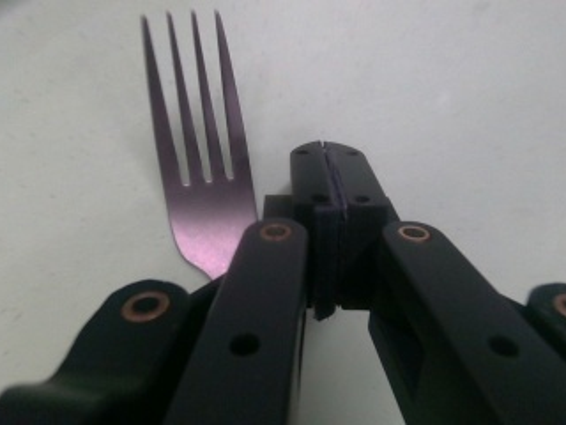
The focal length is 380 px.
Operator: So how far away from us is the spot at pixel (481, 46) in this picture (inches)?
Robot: roughly 4.9 in
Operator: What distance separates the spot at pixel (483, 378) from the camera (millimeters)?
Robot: roughly 48 mm
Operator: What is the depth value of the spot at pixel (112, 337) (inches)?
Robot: roughly 2.3 in
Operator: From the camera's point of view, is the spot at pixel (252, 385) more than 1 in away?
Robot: yep
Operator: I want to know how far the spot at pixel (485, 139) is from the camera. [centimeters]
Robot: roughly 12.0 cm
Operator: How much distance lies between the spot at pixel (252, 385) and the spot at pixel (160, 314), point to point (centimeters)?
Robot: roughly 2.2 cm
